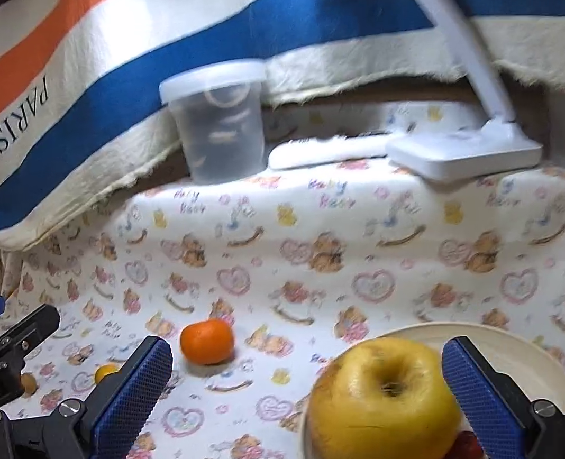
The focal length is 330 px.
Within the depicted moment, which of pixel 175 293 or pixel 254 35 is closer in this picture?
pixel 254 35

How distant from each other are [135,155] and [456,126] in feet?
1.092

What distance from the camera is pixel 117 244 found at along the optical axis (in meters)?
0.347

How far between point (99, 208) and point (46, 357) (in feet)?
0.649

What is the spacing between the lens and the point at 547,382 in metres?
0.158

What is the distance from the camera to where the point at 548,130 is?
0.706ft

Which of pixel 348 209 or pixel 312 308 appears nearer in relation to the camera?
pixel 348 209

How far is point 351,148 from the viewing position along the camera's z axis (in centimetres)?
28.8

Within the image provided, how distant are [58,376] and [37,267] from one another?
254 mm

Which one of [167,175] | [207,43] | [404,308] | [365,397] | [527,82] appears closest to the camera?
[365,397]

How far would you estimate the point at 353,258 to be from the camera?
10.41 inches

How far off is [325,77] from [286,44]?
48mm

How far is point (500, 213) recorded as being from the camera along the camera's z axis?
210 millimetres

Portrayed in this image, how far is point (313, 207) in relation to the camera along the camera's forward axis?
25.7 cm

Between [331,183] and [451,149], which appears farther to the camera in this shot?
[331,183]

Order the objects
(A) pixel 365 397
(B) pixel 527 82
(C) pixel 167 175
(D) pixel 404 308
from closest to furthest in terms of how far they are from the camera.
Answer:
(A) pixel 365 397, (B) pixel 527 82, (D) pixel 404 308, (C) pixel 167 175

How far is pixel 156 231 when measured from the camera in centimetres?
31.6

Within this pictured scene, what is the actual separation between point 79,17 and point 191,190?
0.231 metres

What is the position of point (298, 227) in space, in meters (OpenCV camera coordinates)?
(0.013, -0.002, 0.267)

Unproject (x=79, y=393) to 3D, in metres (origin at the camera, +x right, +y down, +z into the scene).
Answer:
(-0.205, 0.157, 0.245)

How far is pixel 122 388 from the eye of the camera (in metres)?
0.076

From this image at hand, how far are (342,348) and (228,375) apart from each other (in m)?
0.104

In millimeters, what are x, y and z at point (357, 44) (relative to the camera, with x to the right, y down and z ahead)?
(66, -173, 261)
